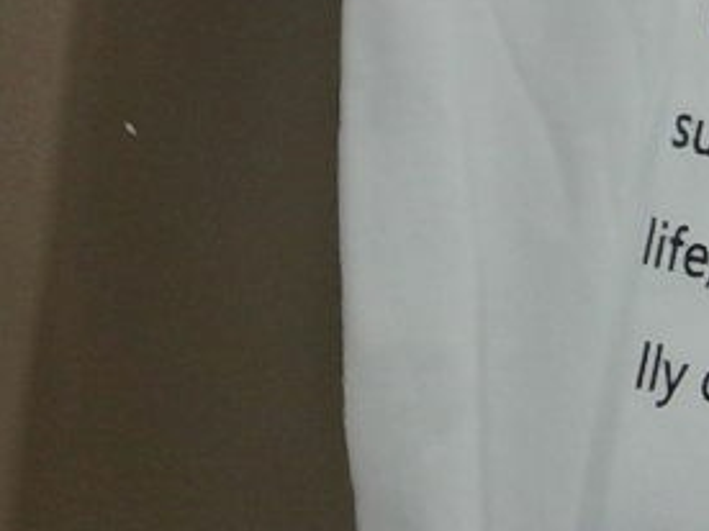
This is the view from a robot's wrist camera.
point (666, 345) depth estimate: 0.219 m.
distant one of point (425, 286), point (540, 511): Point (540, 511).
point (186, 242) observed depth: 0.180 m.
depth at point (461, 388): 0.171 m.
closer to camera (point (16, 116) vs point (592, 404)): Point (16, 116).
